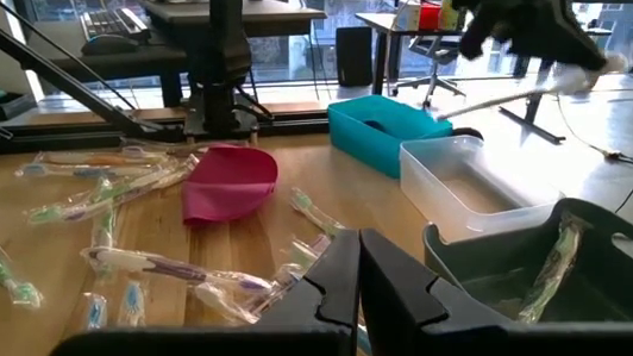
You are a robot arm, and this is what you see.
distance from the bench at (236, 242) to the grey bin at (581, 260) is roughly 14.3 in
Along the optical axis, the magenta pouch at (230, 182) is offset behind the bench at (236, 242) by 2.9 in.
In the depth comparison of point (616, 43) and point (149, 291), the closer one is point (149, 291).
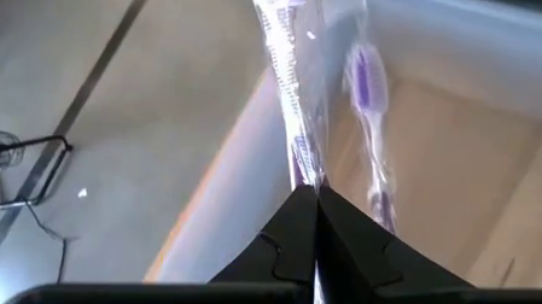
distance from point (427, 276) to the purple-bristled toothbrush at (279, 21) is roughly 2.6 in
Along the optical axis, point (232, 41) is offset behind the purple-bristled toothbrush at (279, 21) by 49.2 in.
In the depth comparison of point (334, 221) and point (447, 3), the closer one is point (334, 221).
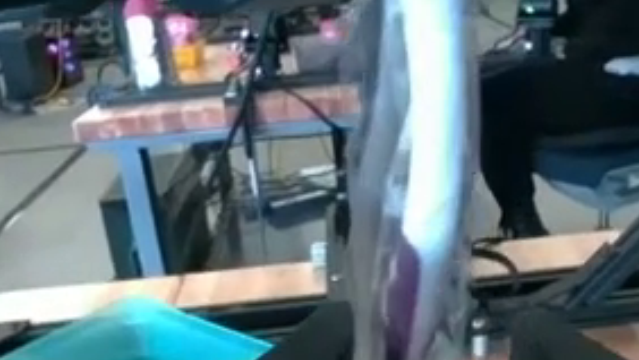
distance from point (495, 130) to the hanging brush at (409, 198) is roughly 80.3 in
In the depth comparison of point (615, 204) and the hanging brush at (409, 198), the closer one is the hanging brush at (409, 198).
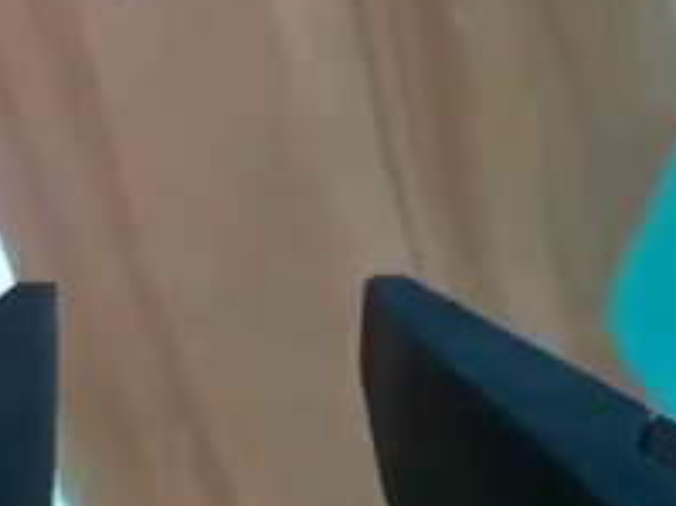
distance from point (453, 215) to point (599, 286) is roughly 1.4 in
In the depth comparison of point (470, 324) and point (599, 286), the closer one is point (470, 324).
